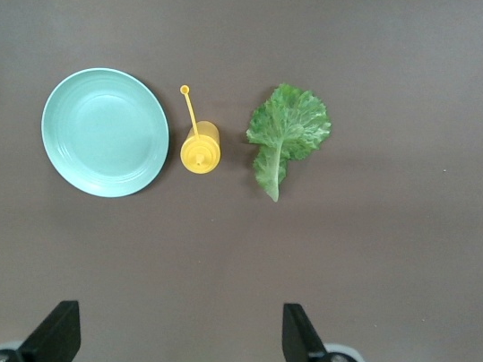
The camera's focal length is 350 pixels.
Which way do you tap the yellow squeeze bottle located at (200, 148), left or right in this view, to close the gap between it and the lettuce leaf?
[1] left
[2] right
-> 2
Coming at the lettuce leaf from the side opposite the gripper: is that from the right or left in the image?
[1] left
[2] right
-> 2
